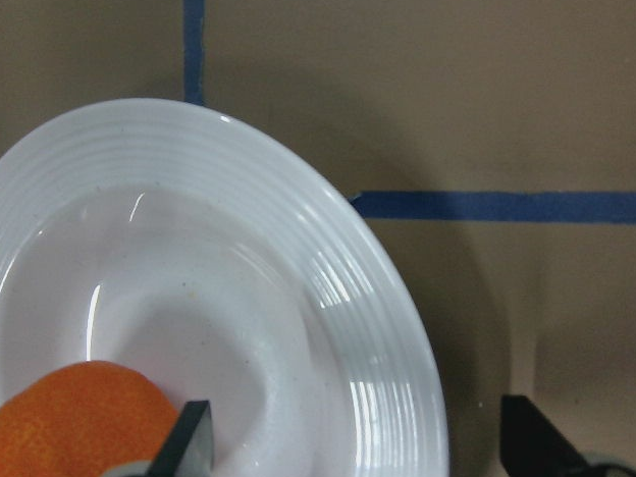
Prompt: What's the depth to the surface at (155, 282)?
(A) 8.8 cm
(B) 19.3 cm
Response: B

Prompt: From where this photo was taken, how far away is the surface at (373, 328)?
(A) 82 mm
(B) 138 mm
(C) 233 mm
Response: B

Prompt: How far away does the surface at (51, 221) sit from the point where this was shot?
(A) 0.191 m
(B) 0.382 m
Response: A

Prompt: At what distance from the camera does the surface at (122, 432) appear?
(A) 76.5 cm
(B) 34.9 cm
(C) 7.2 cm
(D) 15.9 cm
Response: D

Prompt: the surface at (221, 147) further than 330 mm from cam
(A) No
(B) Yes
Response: A

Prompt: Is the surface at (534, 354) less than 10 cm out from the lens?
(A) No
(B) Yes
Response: A

